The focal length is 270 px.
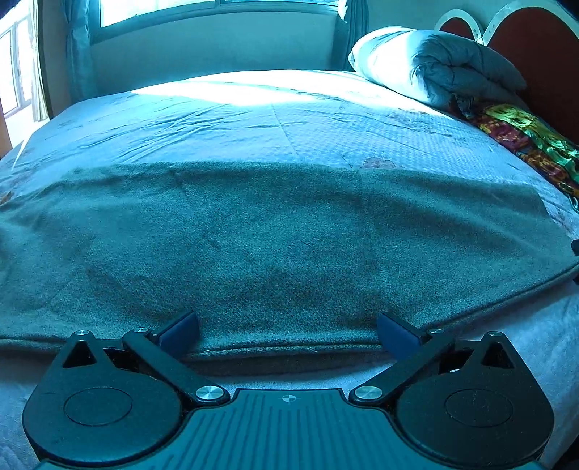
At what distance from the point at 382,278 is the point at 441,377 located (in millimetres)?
100

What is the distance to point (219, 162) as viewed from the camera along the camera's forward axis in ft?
0.789

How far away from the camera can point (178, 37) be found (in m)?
1.122

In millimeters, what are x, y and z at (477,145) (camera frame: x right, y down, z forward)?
(378, -211, 418)

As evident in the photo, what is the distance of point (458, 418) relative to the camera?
0.045m

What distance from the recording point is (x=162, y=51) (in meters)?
1.147

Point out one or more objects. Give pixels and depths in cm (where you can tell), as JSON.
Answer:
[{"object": "pale patterned sheet", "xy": [253, 108], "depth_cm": 44.7}, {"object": "bright multicoloured cloth", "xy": [524, 134]}, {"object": "red headboard", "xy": [524, 46]}, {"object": "rolled grey duvet", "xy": [434, 61], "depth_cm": 53.5}]

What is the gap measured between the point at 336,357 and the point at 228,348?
0.054m

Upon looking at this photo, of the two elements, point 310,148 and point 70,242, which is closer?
point 70,242

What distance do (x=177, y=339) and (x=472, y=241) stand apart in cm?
21.8

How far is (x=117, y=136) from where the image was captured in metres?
0.380

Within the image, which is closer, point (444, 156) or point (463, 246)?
point (463, 246)

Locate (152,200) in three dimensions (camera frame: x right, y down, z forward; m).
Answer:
(-0.116, -0.042, 0.206)

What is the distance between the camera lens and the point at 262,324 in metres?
0.136

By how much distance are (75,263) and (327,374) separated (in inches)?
7.29

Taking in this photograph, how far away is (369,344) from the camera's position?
0.427 feet

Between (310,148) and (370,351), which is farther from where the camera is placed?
(310,148)

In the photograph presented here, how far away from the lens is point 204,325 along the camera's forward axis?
0.135 m
